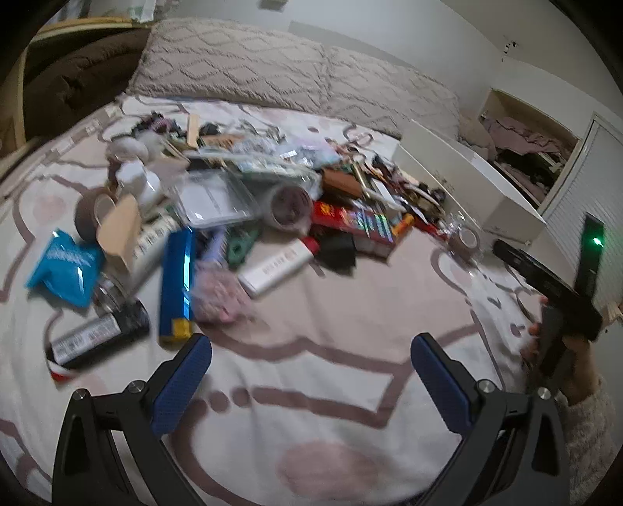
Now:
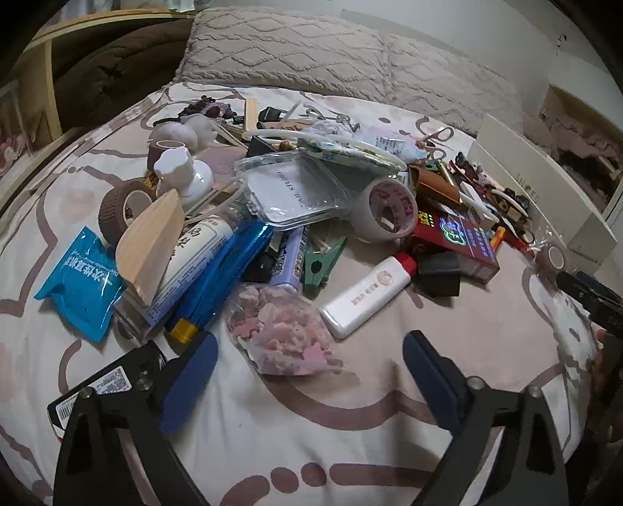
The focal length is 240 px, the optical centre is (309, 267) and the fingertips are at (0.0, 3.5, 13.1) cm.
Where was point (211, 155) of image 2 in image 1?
[159, 167]
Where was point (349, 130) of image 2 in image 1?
[274, 142]
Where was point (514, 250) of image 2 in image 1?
[425, 234]
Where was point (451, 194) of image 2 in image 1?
[354, 190]
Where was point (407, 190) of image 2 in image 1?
[308, 189]
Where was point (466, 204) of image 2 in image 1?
[373, 198]
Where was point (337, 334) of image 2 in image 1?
[251, 293]
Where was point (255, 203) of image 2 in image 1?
[181, 210]
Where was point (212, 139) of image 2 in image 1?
[160, 153]
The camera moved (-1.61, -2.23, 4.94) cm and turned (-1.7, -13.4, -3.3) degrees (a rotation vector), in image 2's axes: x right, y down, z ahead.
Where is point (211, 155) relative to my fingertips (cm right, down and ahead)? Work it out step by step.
Same point in image 1: (159, 167)
Lens distortion: too large to triangulate
Estimated depth ≈ 19.0 cm
Right of the camera ≈ -9.0 cm
Down from the camera ≈ -10.3 cm
Offset = (right, down, depth) − fingertips = (-9.0, -10.3, 19.0) − (0.0, 3.5, 13.1) = (-9.0, -13.8, 5.9) cm
Is that point where the fingertips would close? no
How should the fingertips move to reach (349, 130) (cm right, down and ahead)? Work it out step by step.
Same point in image 1: (274, 142)
Lens distortion: too large to triangulate
Estimated depth ≈ 25.4 cm
Right of the camera ≈ 4.8 cm
Down from the camera ≈ -16.7 cm
Offset = (right, down, depth) − fingertips = (4.8, -16.7, 25.4) − (0.0, 3.5, 13.1) = (4.8, -20.2, 12.3) cm
Is that point where the fingertips would close? no
